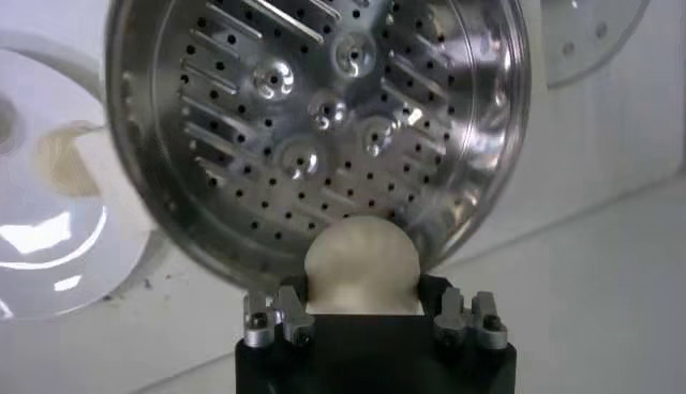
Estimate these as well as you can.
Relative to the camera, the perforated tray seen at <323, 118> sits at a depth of 29 centimeters.
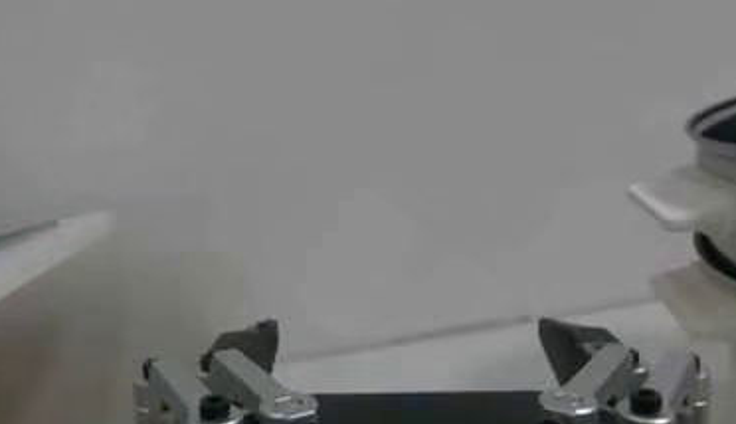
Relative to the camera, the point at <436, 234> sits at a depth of 67 centimeters.
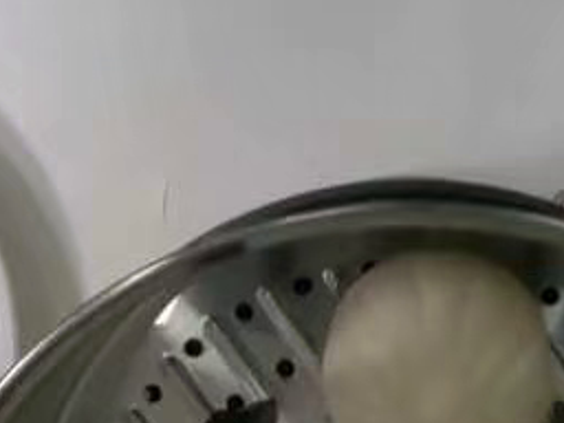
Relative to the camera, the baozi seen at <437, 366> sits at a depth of 21 centimeters.
